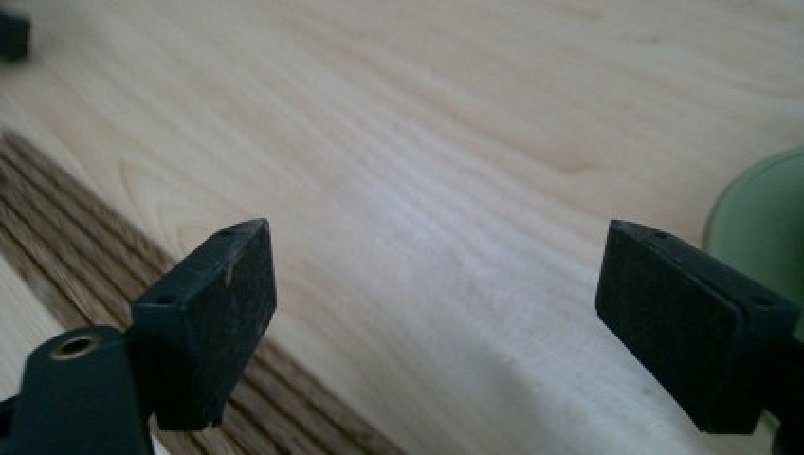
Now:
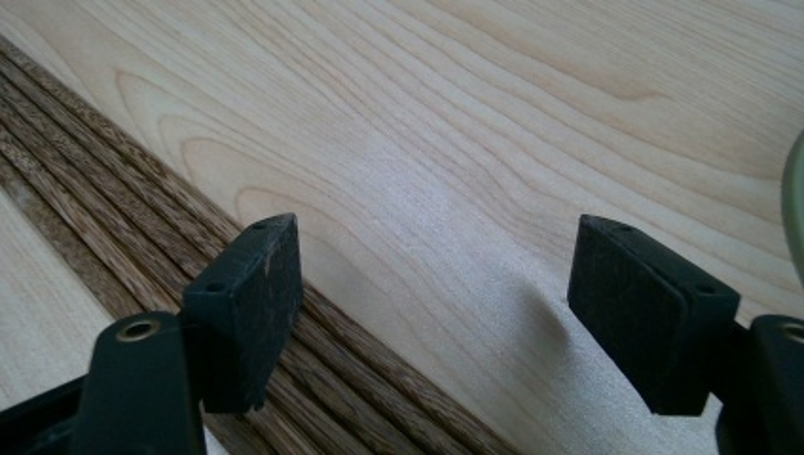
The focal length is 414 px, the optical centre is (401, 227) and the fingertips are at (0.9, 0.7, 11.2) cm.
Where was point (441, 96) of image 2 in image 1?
[404, 178]
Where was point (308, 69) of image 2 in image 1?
[287, 156]
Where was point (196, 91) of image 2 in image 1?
[190, 181]
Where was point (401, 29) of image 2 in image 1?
[369, 115]
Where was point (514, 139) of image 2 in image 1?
[468, 215]
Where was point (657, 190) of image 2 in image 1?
[593, 257]
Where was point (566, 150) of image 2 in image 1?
[514, 223]
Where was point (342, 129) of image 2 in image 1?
[318, 212]
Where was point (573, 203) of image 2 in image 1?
[520, 273]
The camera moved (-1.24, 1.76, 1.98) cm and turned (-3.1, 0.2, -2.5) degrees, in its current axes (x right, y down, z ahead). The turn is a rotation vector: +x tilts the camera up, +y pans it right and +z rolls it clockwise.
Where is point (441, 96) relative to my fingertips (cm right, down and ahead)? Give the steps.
In image 1: (404, 178)
Lens distortion: small
Without the rotation = (404, 178) rotated by (3.1, -0.2, 2.5) degrees = (405, 155)
Shift in y = 155 − 96 = 59 px
Pixels from centre = 155 − 227 = -72 px
Depth = (focal length × move down − pixels from centre × move ahead) / shift = (414 × 1.76 − (-72) × 1.98) / 59 = (728.64 − (-142.56)) / 59 = 871.2 / 59 = 14.8 cm
Right of the camera = (x − centre x) × depth / focal length = (441 − 401) × 14.8 / 414 = 1.4 cm
Down from the camera = (y − centre y) × depth / focal length = (96 − 227) × 14.8 / 414 = -4.7 cm
From the fingertips = (right, down, depth) − fingertips = (1.4, -4.7, 14.8) − (0.9, 0.7, 11.2) = (0.5, -5.4, 3.6) cm
Between the fingers? no
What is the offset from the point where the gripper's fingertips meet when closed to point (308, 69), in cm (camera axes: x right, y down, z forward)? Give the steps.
In image 1: (287, 156)
Lens distortion: small
Without the rotation = (287, 156) rotated by (3.1, -0.2, 2.5) degrees = (288, 128)
Shift in y = 128 − 69 = 59 px
Pixels from centre = 128 − 227 = -99 px
Depth = (focal length × move down − pixels from centre × move ahead) / shift = (414 × 1.76 − (-99) × 1.98) / 59 = (728.64 − (-196.02)) / 59 = 924.66 / 59 = 15.7 cm
Right of the camera = (x − centre x) × depth / focal length = (308 − 401) × 15.7 / 414 = -3.5 cm
Down from the camera = (y − centre y) × depth / focal length = (69 − 227) × 15.7 / 414 = -6.0 cm
From the fingertips = (right, down, depth) − fingertips = (-3.5, -6.0, 15.7) − (0.9, 0.7, 11.2) = (-4.4, -6.7, 4.5) cm
Between the fingers? no
